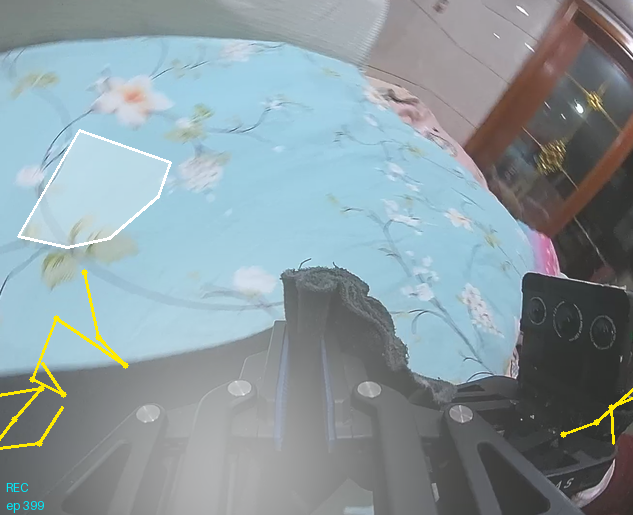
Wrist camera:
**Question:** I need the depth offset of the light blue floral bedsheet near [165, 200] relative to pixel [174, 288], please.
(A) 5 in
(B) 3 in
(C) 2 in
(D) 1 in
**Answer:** C

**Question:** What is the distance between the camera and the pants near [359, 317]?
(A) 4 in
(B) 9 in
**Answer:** A

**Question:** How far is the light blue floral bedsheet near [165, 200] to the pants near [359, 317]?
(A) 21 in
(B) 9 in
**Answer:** B

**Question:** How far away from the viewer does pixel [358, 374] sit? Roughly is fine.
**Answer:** 3 in

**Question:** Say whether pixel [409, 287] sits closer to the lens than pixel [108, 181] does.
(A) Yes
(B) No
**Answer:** B

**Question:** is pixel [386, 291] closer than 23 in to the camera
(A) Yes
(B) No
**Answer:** A

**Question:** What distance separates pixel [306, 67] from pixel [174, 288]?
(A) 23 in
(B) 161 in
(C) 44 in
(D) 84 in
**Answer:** A

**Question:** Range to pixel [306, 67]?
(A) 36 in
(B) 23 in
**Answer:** B

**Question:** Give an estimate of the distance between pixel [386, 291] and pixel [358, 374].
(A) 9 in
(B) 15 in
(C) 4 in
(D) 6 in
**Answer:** A

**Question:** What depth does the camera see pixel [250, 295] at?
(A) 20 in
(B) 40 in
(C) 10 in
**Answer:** C

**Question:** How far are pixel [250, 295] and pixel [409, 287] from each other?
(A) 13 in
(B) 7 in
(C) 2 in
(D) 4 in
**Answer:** B

